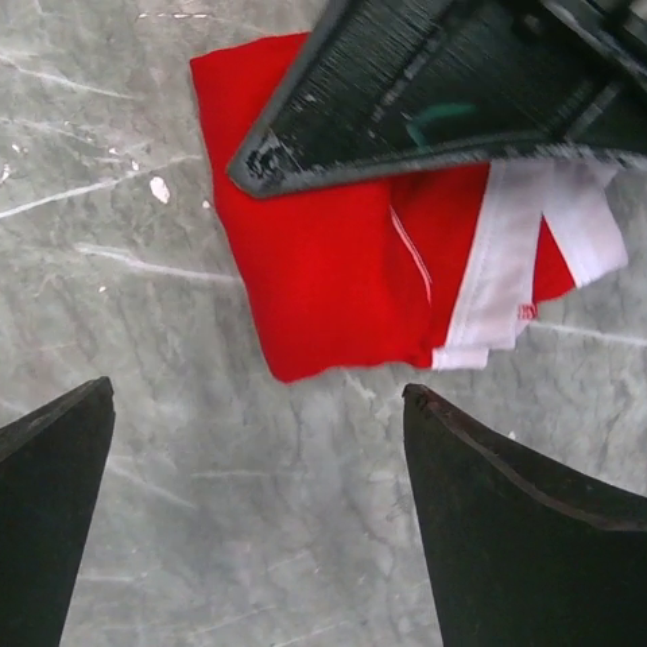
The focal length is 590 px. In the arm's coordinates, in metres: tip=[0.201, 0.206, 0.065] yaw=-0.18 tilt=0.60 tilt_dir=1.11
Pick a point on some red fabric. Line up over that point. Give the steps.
Red fabric: pixel (347, 309)
Spot straight below the gripper: (229, 324)
Gap right in the picture ≈ 0.033 m
Gap up in the picture ≈ 0.012 m
Picture right, in the arm's axes = (cos(yaw), sin(yaw)) = (cos(-0.18), sin(-0.18)) = (0.984, -0.179)
Picture up, in the arm's axes = (-sin(yaw), cos(yaw)) = (0.179, 0.984)
Move = gap right × picture right + gap up × picture up = 0.033 × (0.984, -0.179) + 0.012 × (0.179, 0.984) = (0.035, 0.006) m
Goal = tip + move = (0.201, 0.206) + (0.035, 0.006) = (0.236, 0.212) m
Length of the move = √(0.035² + 0.006²) = 0.036 m
Lined up to begin with (within 0.02 m)? 0.036 ≥ 0.02, so no
